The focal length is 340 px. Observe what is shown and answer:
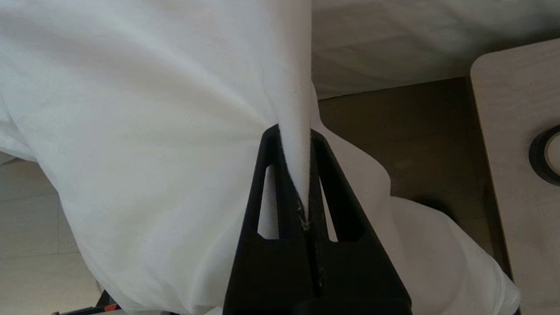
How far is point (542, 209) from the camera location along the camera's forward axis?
312mm

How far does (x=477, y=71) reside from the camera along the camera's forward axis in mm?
337

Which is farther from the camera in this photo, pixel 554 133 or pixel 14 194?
pixel 14 194

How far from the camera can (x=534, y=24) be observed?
0.34 meters

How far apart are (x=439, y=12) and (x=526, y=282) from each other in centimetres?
26.4

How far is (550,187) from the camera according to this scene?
12.28 inches

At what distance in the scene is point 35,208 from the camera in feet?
3.69

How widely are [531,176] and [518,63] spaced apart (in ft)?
0.35

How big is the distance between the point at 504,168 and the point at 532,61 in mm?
104

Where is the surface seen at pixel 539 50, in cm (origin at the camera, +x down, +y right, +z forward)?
(-10.1, 24.3, 32.3)

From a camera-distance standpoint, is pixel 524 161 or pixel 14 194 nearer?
pixel 524 161

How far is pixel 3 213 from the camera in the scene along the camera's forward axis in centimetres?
115.8

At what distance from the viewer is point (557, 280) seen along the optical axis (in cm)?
30.7

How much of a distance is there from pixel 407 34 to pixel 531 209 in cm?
20.5

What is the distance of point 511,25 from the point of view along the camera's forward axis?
0.35m

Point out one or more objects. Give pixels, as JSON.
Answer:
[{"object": "duvet", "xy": [142, 92]}]

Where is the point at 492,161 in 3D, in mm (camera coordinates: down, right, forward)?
(3, 201, 327)
